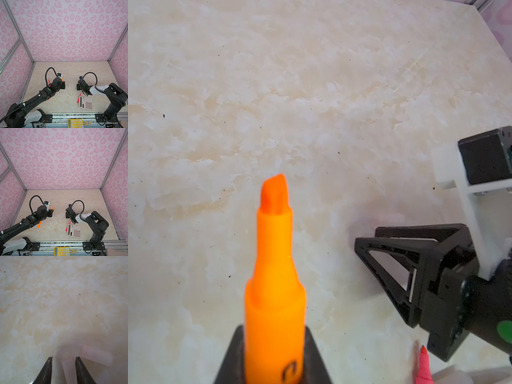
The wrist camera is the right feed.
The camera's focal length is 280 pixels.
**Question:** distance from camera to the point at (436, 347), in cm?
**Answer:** 22.1 centimeters.

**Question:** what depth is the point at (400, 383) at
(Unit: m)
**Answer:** 0.276 meters.

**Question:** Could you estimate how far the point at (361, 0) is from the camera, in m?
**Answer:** 0.494 meters.

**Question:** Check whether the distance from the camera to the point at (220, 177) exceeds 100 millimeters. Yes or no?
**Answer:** Yes.

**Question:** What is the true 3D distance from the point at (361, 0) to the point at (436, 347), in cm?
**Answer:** 49.6 centimeters.

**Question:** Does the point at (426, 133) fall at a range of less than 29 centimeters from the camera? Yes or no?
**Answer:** No.

